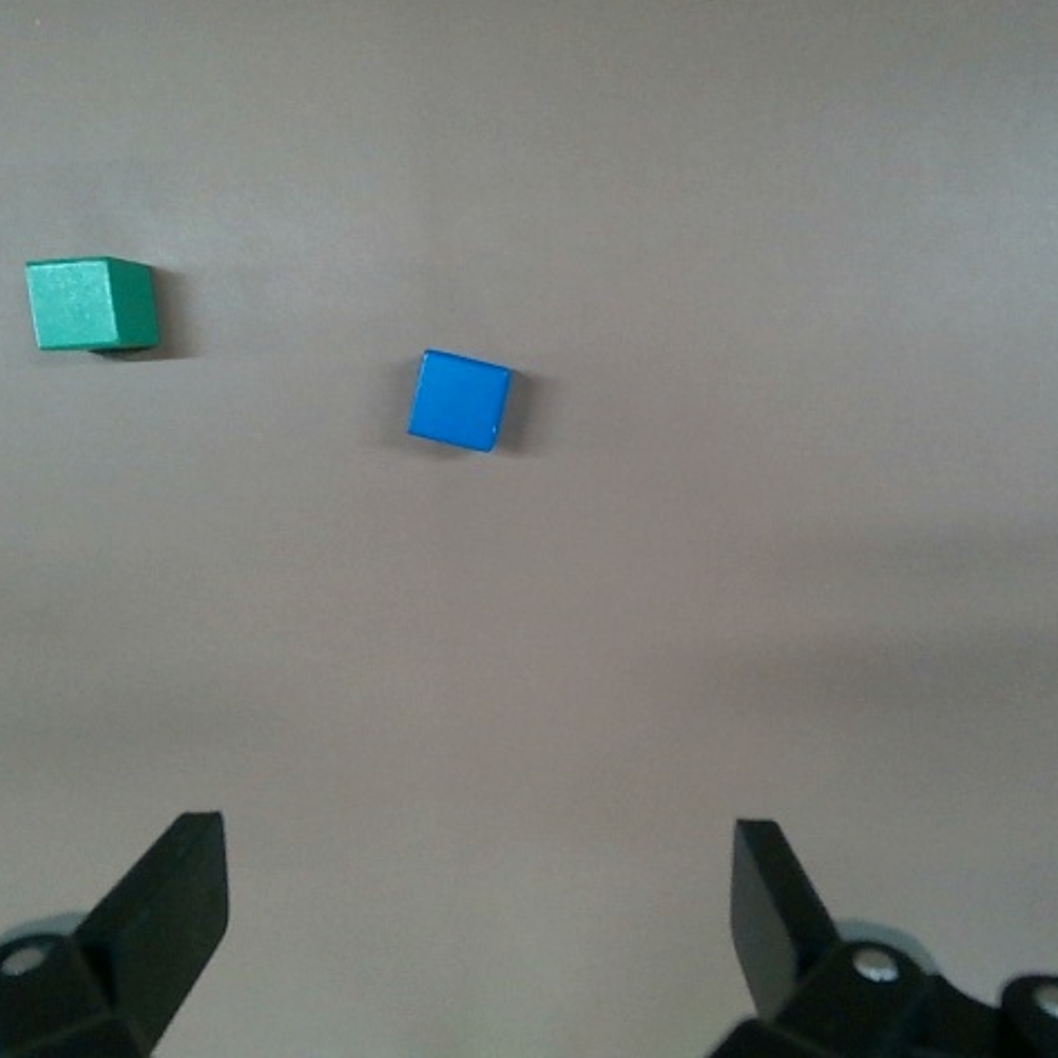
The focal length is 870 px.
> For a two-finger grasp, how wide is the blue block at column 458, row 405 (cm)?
4.8 cm or so.
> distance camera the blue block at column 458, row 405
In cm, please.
Maybe 46.6 cm.
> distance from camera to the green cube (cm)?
Looks like 48.7 cm.
